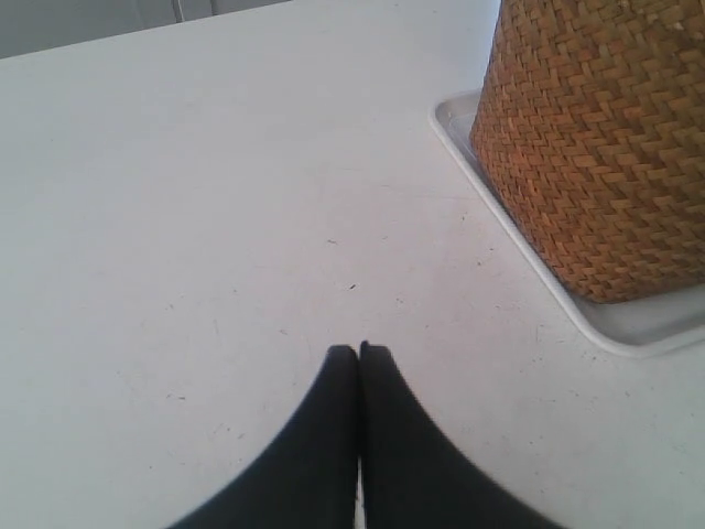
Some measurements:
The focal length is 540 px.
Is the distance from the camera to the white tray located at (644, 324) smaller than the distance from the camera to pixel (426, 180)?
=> yes
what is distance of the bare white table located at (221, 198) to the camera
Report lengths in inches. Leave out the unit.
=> 15.4
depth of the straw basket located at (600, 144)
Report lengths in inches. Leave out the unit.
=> 9.9
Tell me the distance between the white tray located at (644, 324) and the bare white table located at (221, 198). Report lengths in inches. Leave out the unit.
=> 11.3
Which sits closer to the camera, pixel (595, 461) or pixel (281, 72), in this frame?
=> pixel (595, 461)
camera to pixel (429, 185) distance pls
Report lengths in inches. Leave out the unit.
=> 16.0
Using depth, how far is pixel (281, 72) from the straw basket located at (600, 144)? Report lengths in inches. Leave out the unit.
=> 13.1
